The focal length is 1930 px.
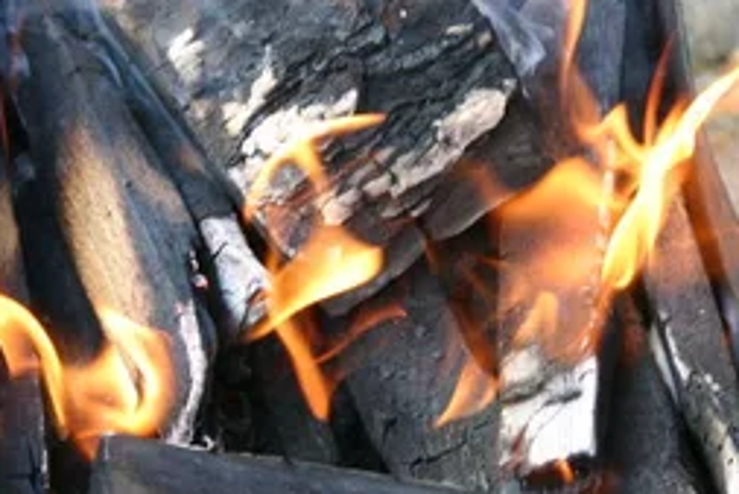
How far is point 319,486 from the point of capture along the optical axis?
1.58 meters

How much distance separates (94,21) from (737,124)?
5.27 ft

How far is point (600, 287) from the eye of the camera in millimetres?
1779

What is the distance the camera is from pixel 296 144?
5.78 feet

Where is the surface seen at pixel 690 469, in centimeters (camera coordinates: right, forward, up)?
(28, 170, -20)

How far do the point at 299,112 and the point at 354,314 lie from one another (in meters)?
0.20

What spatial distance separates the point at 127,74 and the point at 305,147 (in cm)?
26

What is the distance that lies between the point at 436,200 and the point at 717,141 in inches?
59.9

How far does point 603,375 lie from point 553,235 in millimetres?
170

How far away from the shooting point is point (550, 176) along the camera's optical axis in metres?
1.87

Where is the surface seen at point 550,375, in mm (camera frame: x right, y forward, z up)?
(161, 1721, -114)

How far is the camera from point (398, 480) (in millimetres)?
1623

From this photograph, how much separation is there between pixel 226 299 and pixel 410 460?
223 millimetres

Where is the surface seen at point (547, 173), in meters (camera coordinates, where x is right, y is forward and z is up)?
(0.17, 1.87, 0.07)

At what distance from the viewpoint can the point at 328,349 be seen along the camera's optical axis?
182 centimetres

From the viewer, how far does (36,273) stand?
1.83 meters

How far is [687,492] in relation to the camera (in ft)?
5.52

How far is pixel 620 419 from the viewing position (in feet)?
5.69
